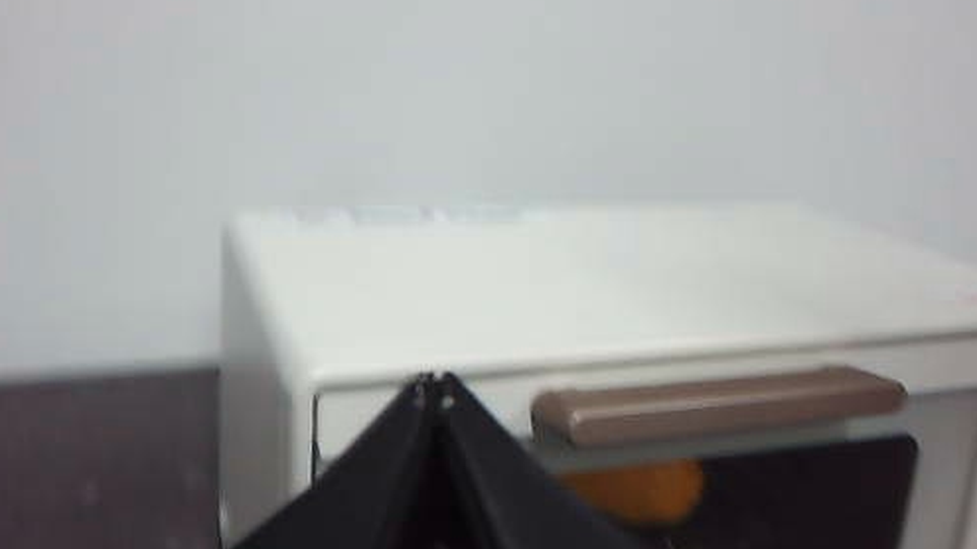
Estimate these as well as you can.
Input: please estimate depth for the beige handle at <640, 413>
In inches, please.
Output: 11.3 in.
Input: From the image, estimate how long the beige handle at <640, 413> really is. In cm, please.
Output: 13.6 cm.
